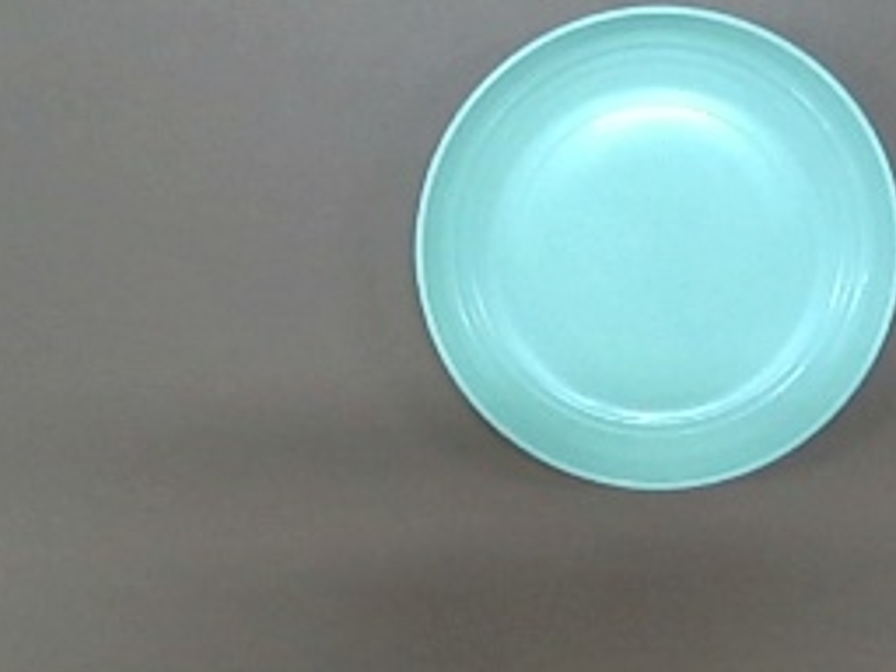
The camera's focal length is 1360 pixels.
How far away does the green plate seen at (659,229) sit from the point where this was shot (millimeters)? 565 millimeters
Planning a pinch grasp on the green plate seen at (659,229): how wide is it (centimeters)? 19.5 centimeters
